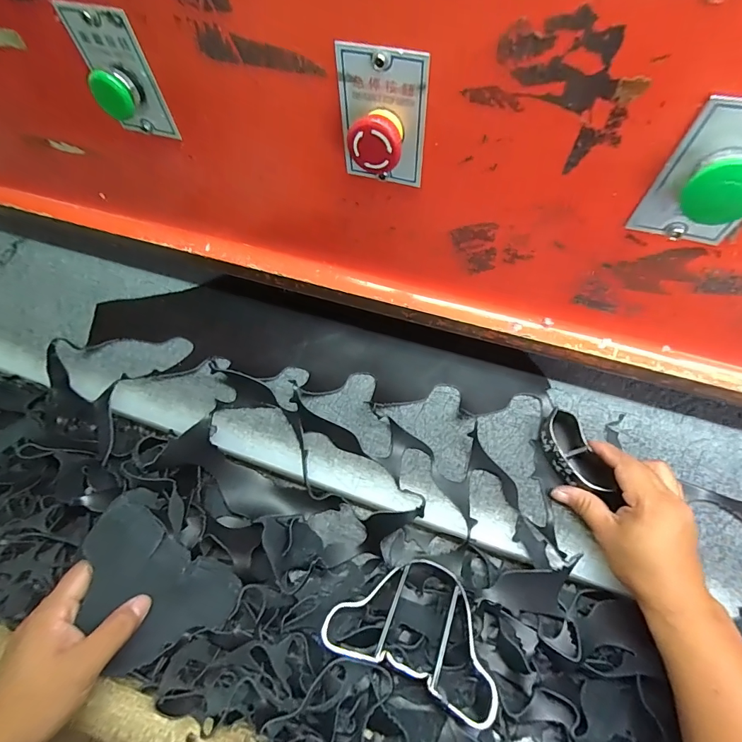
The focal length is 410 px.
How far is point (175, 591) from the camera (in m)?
0.33
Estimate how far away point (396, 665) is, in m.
0.33
